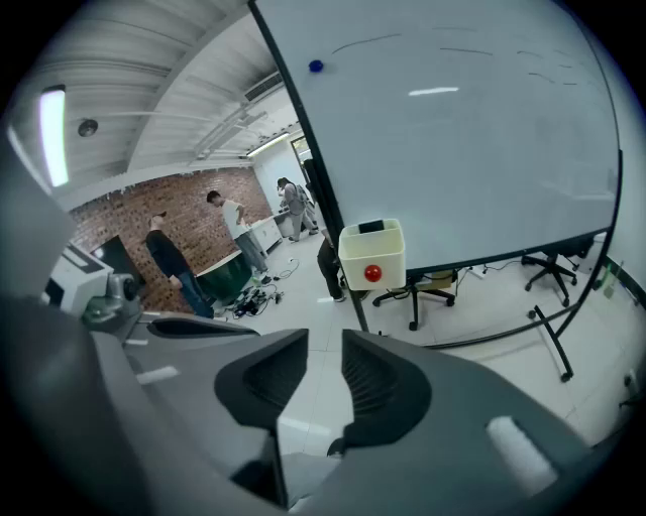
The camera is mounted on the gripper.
- front-most of the box at <372, 259>, point <221, 266>: the box at <372, 259>
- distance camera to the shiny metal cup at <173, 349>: not found
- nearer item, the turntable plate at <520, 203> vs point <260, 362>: no turntable plate in view
